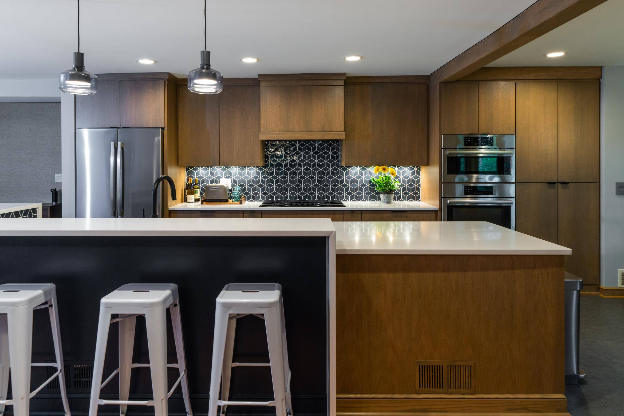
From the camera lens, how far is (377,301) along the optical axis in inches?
81.7

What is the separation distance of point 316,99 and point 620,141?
3013mm

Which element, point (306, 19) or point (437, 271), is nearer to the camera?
point (437, 271)

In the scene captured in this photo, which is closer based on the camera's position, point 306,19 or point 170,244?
point 170,244

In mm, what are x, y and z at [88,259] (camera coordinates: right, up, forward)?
(-1119, -257, 2127)

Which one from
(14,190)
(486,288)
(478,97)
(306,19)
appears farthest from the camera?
(14,190)

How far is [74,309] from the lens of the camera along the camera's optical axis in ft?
6.99

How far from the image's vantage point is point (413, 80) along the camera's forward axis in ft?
14.8

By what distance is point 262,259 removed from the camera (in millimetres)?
2121

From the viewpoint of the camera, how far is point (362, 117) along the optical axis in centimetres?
456

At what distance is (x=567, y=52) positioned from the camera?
3.66 m

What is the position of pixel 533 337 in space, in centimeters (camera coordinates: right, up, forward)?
(107, -63, 206)

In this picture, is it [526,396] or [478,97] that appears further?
[478,97]

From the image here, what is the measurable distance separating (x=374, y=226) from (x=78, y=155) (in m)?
3.20

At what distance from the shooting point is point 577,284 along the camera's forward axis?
243 cm

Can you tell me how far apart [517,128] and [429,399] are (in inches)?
123

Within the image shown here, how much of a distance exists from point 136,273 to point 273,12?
1.81 metres

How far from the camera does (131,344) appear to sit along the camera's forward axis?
6.59ft

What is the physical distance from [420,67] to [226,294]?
326cm

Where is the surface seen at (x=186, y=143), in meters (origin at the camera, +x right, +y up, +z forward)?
(-1.38, 0.70, 4.66)

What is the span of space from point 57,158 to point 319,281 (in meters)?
4.86

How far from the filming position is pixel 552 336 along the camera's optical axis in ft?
6.75

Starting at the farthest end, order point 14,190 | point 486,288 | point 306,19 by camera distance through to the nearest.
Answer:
point 14,190 → point 306,19 → point 486,288
